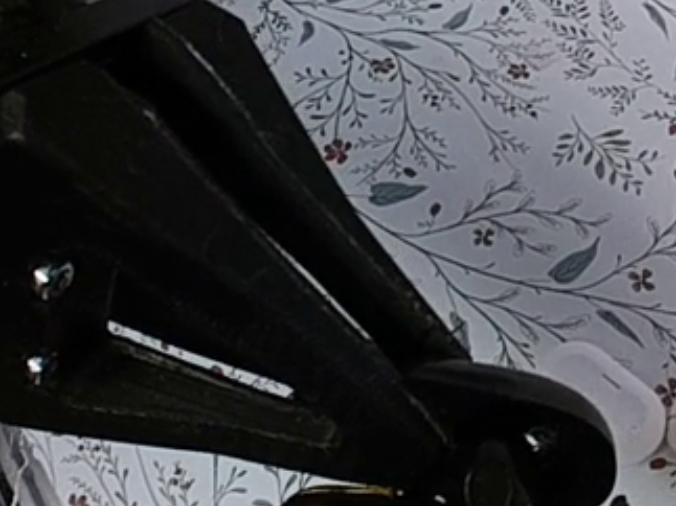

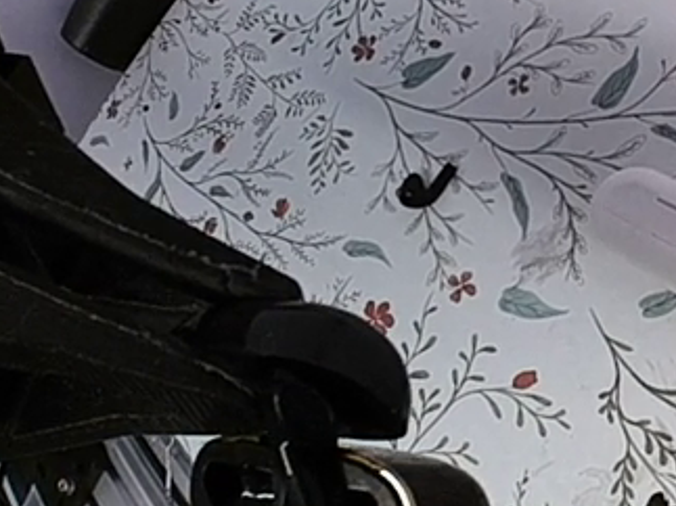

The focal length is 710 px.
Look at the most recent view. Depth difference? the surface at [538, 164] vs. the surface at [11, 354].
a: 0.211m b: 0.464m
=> a: 0.211m
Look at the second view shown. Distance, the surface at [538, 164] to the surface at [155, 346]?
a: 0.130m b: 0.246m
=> b: 0.246m
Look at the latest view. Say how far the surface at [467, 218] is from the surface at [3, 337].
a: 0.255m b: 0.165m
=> a: 0.255m
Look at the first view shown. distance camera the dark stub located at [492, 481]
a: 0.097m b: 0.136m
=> a: 0.097m
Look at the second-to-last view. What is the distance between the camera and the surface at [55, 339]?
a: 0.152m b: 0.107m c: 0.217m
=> b: 0.107m
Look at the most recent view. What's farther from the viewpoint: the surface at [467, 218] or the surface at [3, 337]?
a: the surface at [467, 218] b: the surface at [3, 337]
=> a: the surface at [467, 218]
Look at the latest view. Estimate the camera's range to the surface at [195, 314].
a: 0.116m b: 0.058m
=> a: 0.116m
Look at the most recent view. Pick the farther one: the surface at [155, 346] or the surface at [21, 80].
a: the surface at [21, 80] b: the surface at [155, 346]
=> a: the surface at [21, 80]
